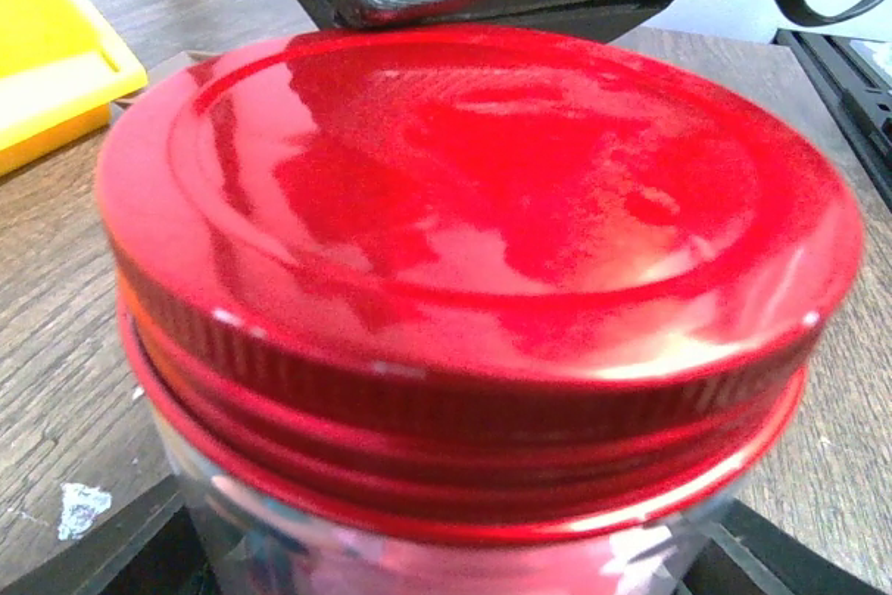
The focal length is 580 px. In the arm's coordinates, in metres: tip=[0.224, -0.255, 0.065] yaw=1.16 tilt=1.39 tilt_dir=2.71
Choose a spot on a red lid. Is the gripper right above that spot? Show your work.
Red lid: at (455, 276)
Going straight down, the gripper lands at: (430, 484)
Offset right in the image: about -0.001 m
Offset up in the image: about -0.022 m, ignoring height (the point only appears above the landing spot because of the viewpoint)
Image right, in the arm's axes = (cos(yaw), sin(yaw)) = (cos(1.16), sin(1.16)) = (0.399, 0.917)
Image up, in the arm's axes = (-sin(yaw), cos(yaw)) = (-0.917, 0.399)
Move = offset right * image right + offset up * image up = -0.001 * (0.399, 0.917) + (-0.022) * (-0.917, 0.399) = (0.020, -0.010) m
Target = tip + move = (0.224, -0.255) + (0.020, -0.010) = (0.244, -0.265) m
Length of the move = sqrt(0.020^2 + (-0.010)^2) = 0.022 m
Lined up (within 0.02 m)? 0.022 >= 0.02, so no
